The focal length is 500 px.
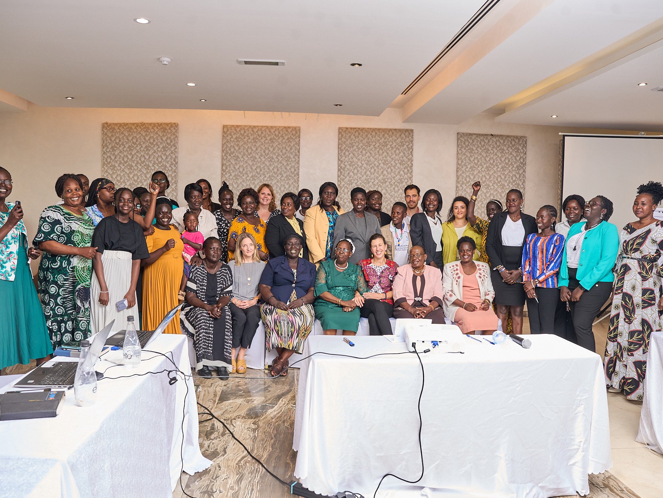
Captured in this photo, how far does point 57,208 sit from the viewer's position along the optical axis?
12.7 feet

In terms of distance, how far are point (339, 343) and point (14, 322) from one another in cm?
244

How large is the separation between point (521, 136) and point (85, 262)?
23.1 ft

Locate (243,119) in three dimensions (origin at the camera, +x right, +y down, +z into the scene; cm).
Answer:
(-139, -205, 793)

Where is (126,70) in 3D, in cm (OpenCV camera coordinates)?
(-214, -185, 517)

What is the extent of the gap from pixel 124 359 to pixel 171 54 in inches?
131

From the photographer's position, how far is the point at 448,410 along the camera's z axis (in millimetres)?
2610

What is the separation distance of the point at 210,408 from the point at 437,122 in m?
5.89

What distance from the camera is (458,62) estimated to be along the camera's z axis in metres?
5.37

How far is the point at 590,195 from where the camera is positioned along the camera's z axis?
26.2ft

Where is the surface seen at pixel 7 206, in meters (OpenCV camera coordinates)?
(-2.45, -0.32, 3.74)

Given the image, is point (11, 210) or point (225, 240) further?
point (225, 240)

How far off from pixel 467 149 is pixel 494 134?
21.3 inches

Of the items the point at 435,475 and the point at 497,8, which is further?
the point at 497,8

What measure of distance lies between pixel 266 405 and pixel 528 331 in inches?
156

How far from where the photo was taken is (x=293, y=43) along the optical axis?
4.36 meters

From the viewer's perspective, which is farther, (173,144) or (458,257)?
(173,144)

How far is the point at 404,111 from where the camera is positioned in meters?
7.87

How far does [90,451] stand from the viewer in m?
1.58

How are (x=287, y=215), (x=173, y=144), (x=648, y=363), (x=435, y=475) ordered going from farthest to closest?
(x=173, y=144), (x=287, y=215), (x=648, y=363), (x=435, y=475)

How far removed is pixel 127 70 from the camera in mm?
5166

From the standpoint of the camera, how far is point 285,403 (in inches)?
155

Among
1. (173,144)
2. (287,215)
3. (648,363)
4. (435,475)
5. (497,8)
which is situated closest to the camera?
(435,475)
